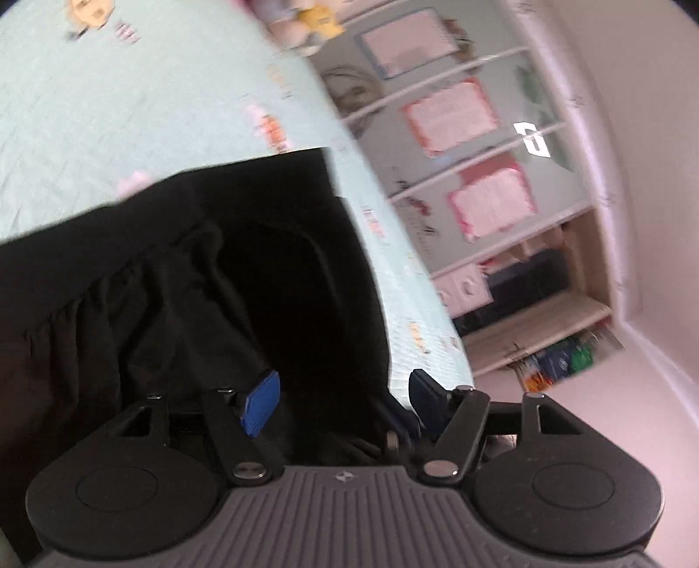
Checking: how far is the pale green quilted bed at <131, 109> from my camera right now in meters? 0.2 m
distance camera the spot at <205, 118>
[meters] 0.3 m
How far are the spot at <205, 118> and the black garment at <184, 280> from each other in meters? 0.2 m
